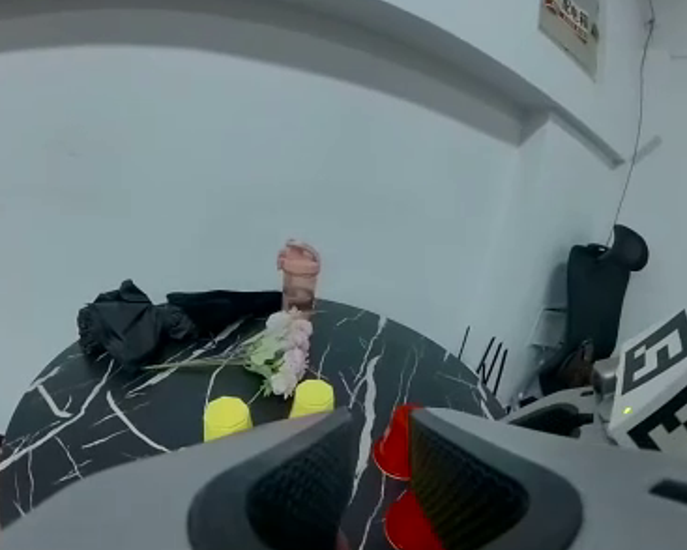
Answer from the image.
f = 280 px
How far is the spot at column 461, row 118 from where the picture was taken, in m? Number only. 0.784
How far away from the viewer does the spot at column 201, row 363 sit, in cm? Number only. 46.2
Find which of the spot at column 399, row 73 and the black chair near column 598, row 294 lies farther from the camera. black chair near column 598, row 294
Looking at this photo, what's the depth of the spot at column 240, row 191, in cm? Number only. 67.9
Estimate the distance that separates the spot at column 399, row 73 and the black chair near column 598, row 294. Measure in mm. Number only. 1170
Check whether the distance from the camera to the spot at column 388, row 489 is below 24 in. yes
